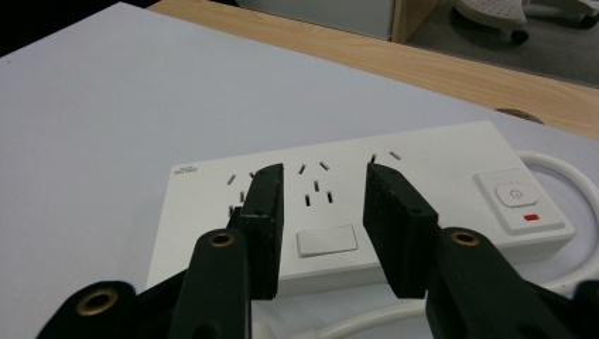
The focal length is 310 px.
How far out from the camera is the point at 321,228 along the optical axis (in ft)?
0.530

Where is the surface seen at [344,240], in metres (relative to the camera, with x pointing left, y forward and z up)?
(-0.023, 0.155, -0.036)

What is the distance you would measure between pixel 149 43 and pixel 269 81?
19.2 cm

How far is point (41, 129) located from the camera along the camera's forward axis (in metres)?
0.285

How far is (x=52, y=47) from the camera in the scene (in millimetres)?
399

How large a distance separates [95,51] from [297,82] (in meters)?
0.274

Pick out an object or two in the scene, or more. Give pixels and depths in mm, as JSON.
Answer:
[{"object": "strip", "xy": [437, 170], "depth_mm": 178}]

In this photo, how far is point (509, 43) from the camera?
1.375 m

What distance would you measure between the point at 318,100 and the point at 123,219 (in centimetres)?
17.7

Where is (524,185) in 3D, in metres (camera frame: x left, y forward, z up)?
(-0.120, 0.162, -0.009)

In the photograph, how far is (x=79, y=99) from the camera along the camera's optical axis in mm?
312

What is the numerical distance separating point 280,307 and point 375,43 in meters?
0.316

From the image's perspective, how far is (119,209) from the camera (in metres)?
0.214

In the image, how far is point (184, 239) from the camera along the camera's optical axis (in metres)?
0.166

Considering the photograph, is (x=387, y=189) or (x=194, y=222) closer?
(x=387, y=189)

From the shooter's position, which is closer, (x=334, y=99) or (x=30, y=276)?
(x=30, y=276)

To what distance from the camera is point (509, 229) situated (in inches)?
5.85

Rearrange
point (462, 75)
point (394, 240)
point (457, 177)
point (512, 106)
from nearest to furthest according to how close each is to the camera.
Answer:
point (394, 240) → point (457, 177) → point (512, 106) → point (462, 75)
